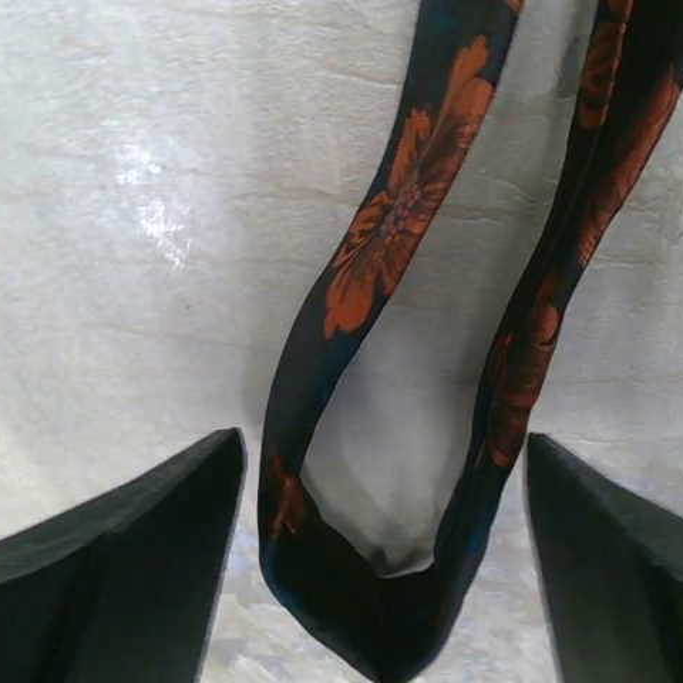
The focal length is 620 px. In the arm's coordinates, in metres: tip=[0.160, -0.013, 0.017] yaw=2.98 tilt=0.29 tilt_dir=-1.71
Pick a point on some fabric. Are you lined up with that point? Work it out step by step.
Fabric: pixel (377, 618)
Where the gripper would land: (385, 411)
Error right in the picture ≈ -0.002 m
Error up in the picture ≈ -0.060 m
Picture right, in the arm's axes = (cos(yaw), sin(yaw)) = (cos(2.98), sin(2.98)) = (-0.987, 0.161)
Picture up, in the arm's axes = (-sin(yaw), cos(yaw)) = (-0.161, -0.987)
Move = error right × picture right + error up × picture up = -0.002 × (-0.987, 0.161) + (-0.060) × (-0.161, -0.987) = (0.012, 0.059) m
New position = tip + move = (0.160, -0.013) + (0.012, 0.059) = (0.172, 0.046) m
Length of the move = √(0.012² + 0.059²) = 0.060 m
Lined up (within 0.02 m)? 0.060 ≥ 0.02, so no
